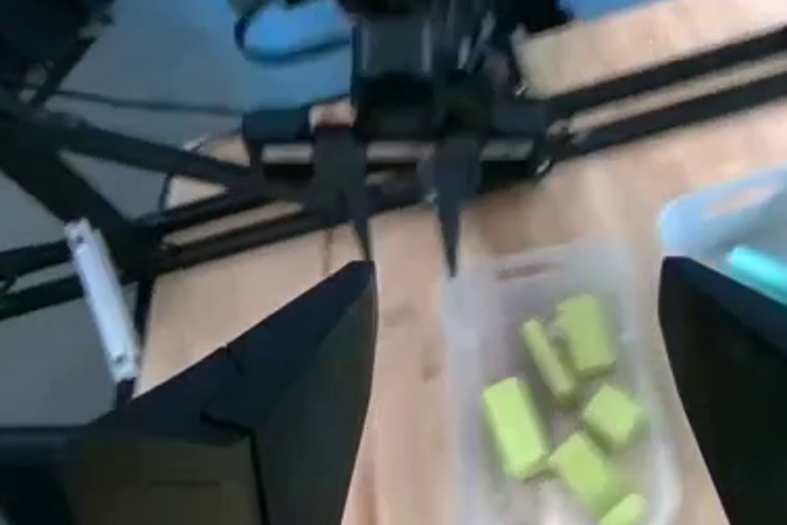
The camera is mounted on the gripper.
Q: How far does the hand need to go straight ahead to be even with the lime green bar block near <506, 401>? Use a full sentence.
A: The forward offset of the lime green bar block near <506, 401> from the gripper's fingertips along the gripper's pointing direction is 0.302 metres.
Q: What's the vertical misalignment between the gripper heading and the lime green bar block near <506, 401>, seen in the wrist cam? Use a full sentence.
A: From the hand camera's perspective, the lime green bar block near <506, 401> is offset from the gripper centerline by 0.271 metres down.
